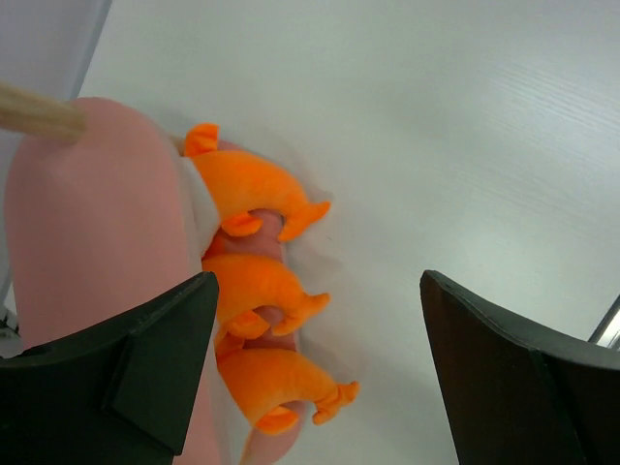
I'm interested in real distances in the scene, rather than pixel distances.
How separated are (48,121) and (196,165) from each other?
0.13 meters

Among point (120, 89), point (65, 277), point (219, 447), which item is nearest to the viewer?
point (219, 447)

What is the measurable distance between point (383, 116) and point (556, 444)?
1.269ft

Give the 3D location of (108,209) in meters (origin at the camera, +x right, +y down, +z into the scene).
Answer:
(-0.159, -0.018, 0.289)

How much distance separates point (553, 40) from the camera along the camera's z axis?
363 millimetres

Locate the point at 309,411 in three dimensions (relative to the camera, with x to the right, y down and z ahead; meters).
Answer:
(-0.006, 0.211, 0.446)

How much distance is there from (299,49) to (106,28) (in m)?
0.30

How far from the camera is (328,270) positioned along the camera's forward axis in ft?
1.44

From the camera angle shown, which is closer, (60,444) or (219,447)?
(60,444)

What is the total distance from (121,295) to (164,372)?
0.709 feet

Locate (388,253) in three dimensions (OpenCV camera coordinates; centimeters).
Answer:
(8.2, 2.2, 41.7)

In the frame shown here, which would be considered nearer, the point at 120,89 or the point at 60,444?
the point at 60,444

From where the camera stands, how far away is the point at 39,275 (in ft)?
1.02

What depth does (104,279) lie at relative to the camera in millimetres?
292

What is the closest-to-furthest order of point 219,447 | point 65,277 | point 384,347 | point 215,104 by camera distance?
point 219,447 < point 65,277 < point 384,347 < point 215,104

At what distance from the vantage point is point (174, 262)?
0.897ft

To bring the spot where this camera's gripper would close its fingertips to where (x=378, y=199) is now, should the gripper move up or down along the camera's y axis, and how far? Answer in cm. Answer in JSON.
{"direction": "up", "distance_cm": 5.7}

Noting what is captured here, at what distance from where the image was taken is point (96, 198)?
0.958 feet

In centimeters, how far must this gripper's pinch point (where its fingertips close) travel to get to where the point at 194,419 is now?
19.0

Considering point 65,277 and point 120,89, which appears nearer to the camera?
point 65,277

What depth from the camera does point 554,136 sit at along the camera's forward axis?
1.199ft

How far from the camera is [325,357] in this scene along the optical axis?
0.44 m

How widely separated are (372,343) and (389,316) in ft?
0.12

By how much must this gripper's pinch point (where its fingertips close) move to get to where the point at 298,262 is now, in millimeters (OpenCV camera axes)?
(-20, 15, 301)

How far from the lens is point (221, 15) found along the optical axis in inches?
18.56

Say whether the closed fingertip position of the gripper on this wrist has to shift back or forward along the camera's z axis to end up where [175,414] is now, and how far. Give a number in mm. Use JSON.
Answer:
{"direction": "back", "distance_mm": 41}

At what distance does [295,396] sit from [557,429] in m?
0.35
